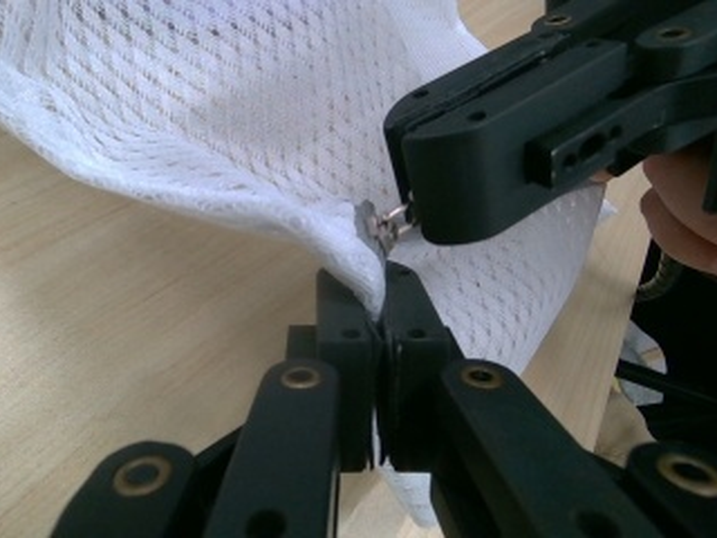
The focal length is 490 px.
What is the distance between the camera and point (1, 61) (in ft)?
0.305

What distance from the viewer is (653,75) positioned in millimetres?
89

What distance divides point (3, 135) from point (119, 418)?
79 millimetres

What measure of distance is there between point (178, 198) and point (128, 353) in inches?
1.93

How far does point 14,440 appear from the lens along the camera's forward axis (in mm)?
98

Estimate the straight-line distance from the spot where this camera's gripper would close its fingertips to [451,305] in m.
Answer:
0.058

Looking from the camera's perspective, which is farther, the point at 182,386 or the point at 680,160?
the point at 680,160

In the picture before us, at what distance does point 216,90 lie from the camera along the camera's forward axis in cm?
15.0

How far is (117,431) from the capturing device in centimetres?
11.1

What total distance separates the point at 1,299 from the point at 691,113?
0.482 feet

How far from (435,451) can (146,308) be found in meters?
0.086

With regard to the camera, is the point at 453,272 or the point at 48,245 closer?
the point at 48,245

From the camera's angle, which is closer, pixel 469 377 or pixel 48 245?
pixel 469 377

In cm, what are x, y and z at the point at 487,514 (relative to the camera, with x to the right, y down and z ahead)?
(1.7, 3.2, 6.5)

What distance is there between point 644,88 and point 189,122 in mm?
116

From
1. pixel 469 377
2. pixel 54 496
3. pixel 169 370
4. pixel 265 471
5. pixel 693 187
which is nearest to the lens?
pixel 265 471

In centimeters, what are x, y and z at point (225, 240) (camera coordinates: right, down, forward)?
(-4.2, -0.9, 14.9)

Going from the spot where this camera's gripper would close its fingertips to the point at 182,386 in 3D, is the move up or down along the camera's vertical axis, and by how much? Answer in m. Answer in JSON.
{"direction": "down", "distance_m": 0.024}

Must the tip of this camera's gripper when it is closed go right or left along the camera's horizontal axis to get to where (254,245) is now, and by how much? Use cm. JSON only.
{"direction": "left", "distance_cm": 3.3}

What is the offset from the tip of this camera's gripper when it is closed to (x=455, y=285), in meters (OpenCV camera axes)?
(0.032, -0.002, 0.048)

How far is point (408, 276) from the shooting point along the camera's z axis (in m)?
0.101

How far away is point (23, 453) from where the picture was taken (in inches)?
3.86

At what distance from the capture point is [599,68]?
0.086 m

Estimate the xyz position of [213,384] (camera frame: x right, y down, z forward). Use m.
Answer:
(-0.040, 0.032, 0.131)

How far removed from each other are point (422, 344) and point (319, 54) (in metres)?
0.132

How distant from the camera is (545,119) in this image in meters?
0.083

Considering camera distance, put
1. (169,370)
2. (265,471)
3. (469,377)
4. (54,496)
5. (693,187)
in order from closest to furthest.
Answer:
1. (265,471)
2. (469,377)
3. (54,496)
4. (169,370)
5. (693,187)
